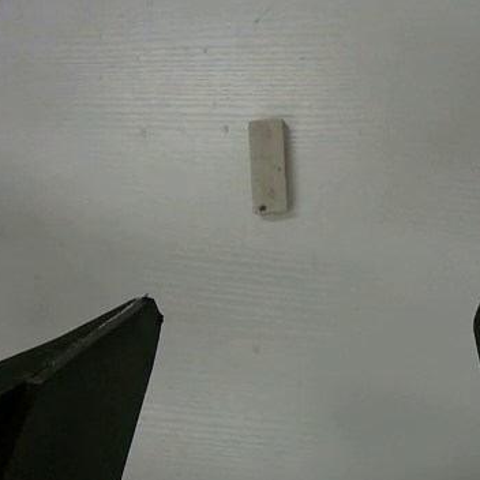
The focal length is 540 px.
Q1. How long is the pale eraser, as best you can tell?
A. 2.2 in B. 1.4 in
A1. A

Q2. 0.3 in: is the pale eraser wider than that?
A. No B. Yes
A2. B

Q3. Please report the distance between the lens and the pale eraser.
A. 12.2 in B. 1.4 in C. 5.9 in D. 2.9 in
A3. A

